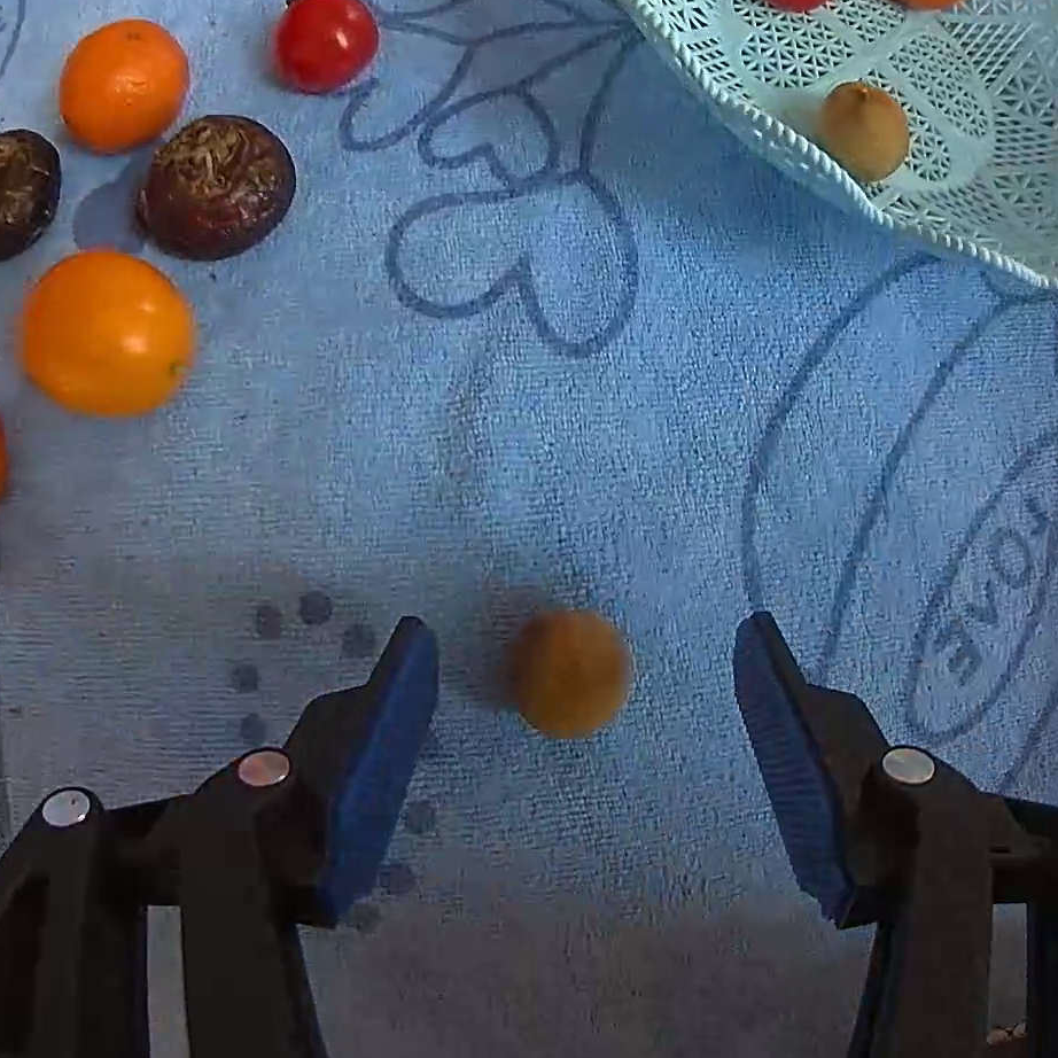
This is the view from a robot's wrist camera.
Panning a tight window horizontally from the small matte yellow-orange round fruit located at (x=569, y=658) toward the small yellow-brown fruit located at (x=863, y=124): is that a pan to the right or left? Right
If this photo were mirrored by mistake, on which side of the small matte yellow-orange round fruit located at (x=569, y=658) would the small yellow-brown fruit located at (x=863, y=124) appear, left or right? Left
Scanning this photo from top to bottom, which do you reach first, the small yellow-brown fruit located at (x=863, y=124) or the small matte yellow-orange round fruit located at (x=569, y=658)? The small yellow-brown fruit
